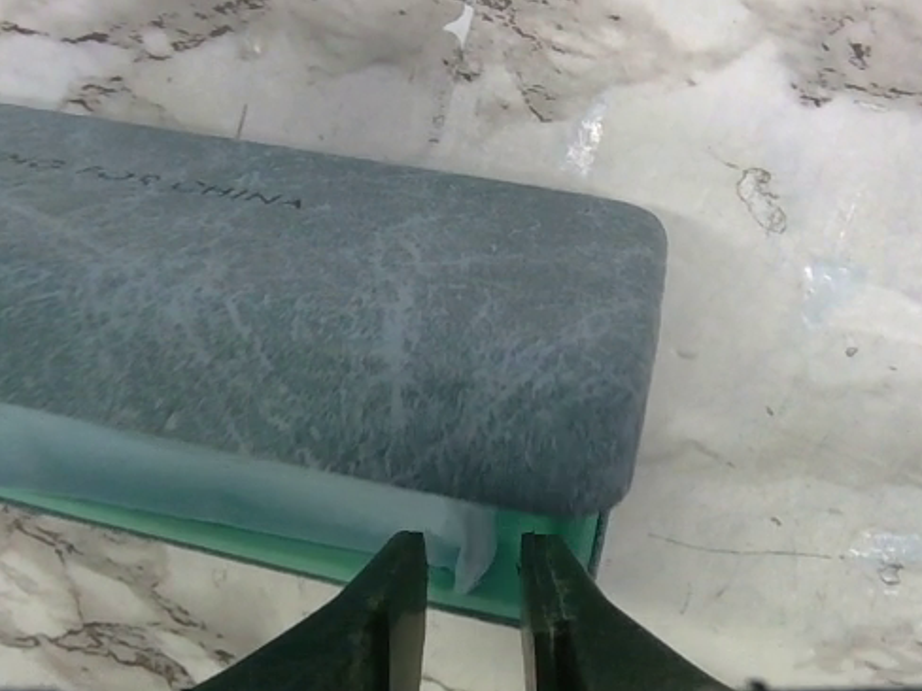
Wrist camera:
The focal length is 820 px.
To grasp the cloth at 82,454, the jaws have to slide left.
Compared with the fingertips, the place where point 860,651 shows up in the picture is lower.
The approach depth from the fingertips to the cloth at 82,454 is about 32 mm.
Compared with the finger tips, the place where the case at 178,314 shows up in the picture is higher.
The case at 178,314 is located 80 mm from the end effector's fingertips.
